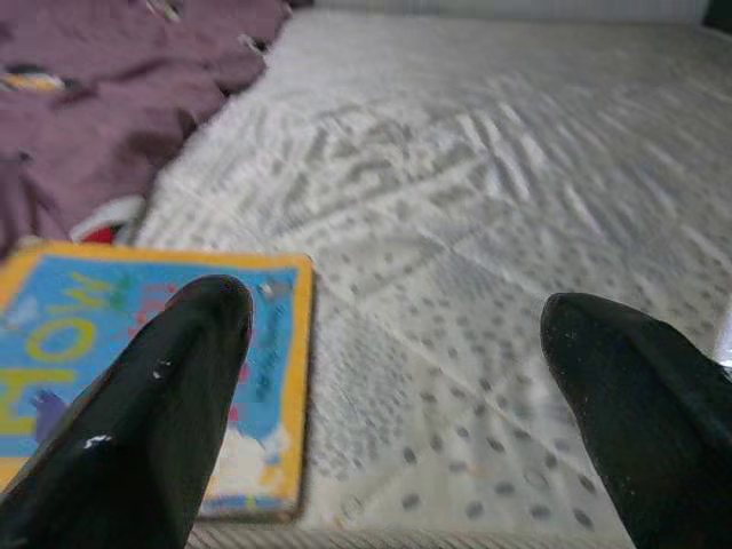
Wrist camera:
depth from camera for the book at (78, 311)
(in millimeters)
It's about 264 mm away.

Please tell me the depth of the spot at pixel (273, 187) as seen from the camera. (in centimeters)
It's about 43.1 cm away.

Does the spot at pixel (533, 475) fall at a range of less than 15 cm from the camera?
No

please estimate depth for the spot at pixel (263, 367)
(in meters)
About 0.250 m.

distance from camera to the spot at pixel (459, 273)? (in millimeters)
Approximately 333 mm.

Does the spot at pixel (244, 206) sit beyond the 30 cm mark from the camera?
Yes

